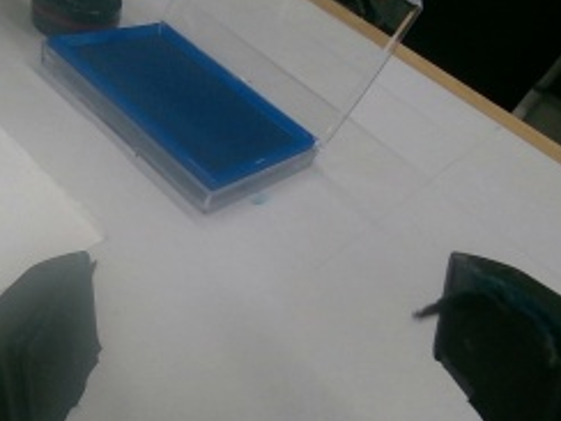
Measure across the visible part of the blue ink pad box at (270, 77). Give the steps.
Physical span ≈ 15.3 cm
Edge pixels: (112, 130), (400, 34)
Span in the image = √((400 - 112)² + (130 - 34)²) = 304 px
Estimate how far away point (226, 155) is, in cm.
24.4
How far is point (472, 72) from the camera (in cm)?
160.6
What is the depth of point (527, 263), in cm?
28.6
